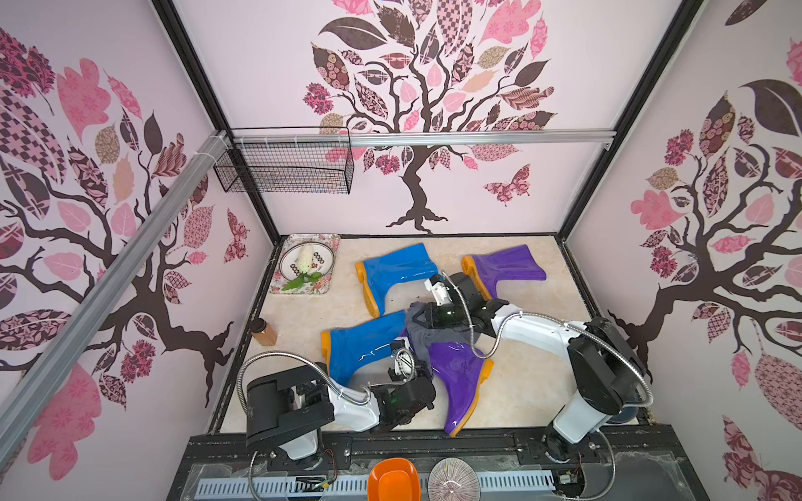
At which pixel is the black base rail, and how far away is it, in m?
(222, 450), 0.765 m
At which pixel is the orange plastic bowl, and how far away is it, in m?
(390, 479), 0.713 m
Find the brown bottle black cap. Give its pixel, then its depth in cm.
(263, 333), 87.1 cm
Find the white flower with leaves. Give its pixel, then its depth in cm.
(305, 253), 111.1 cm
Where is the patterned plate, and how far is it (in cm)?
(323, 259), 113.7 cm
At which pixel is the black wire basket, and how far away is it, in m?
(263, 161), 0.964 m
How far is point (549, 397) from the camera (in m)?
0.842
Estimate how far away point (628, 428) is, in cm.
76.6
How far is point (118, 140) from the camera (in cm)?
59.2
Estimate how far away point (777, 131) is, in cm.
55.5
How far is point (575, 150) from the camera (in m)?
1.022
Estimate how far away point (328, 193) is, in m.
0.889
